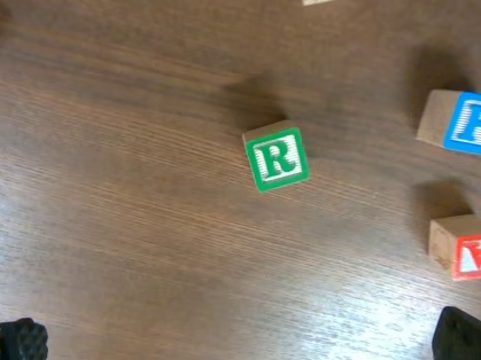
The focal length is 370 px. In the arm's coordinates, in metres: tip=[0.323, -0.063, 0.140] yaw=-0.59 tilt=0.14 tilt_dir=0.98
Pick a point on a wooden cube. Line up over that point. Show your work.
Wooden cube: pixel (470, 240)
Where the gripper would land: (227, 184)
Error right in the picture ≈ 0.145 m
Error up in the picture ≈ -0.024 m
Picture right, in the arm's axes = (cos(yaw), sin(yaw)) = (cos(-0.59), sin(-0.59)) = (0.831, -0.556)
Picture up, in the arm's axes = (-sin(yaw), cos(yaw)) = (0.556, 0.831)
Move = error right · picture right + error up · picture up = 0.145 · (0.831, -0.556) + (-0.024) · (0.556, 0.831) = (0.107, -0.101) m
New position = tip + move = (0.323, -0.063) + (0.107, -0.101) = (0.430, -0.164) m
Length of the move = √(0.107² + (-0.101)²) = 0.147 m
Lined up to begin with (within 0.02 m)? 0.147 ≥ 0.02, so no
